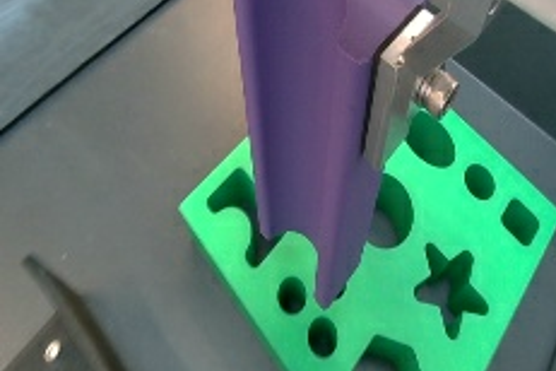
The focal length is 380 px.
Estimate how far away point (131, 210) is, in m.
0.358
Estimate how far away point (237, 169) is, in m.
0.323
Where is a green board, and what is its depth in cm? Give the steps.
Position in the image: (458, 237)
Edge pixels: (270, 346), (524, 176)
Span in the image = sqrt((524 - 270)^2 + (346 - 176)^2) = 306 px
Actual span ≈ 24.3 cm
Depth = focal length * actual span / span in the image = 380 * 24.3 / 306 = 30.2 cm
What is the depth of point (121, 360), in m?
0.304
